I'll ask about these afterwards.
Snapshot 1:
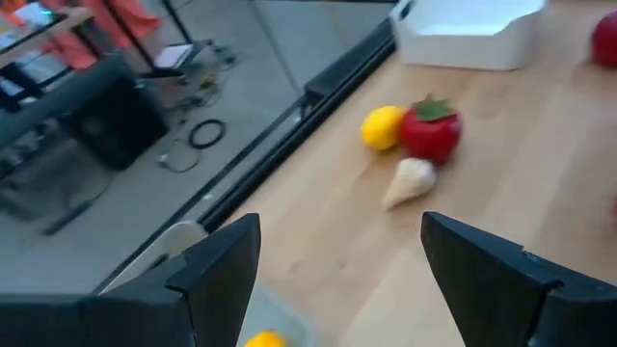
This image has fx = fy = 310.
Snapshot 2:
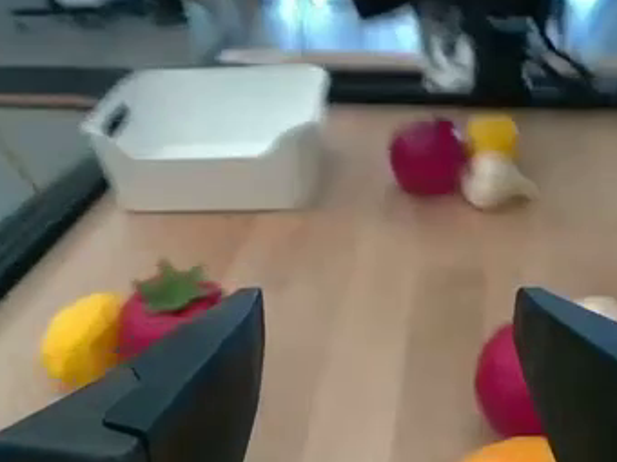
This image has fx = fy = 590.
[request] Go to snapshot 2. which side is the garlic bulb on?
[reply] right
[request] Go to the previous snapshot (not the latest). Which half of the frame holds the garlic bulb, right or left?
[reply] right
